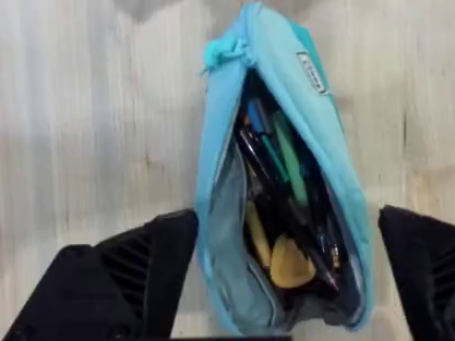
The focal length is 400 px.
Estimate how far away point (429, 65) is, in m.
0.334
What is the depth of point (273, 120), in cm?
28.2
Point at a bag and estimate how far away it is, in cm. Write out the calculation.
Pixel: (261, 60)
Edge pixels: (197, 171), (350, 165)
Apparent size = √((350 − 197)² + (171 − 165)²) = 153 px
True size ≈ 9.2 cm
Depth = focal length × true size / apparent size = 400 × 9.2 / 153 = 24.1 cm
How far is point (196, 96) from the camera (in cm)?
31.6
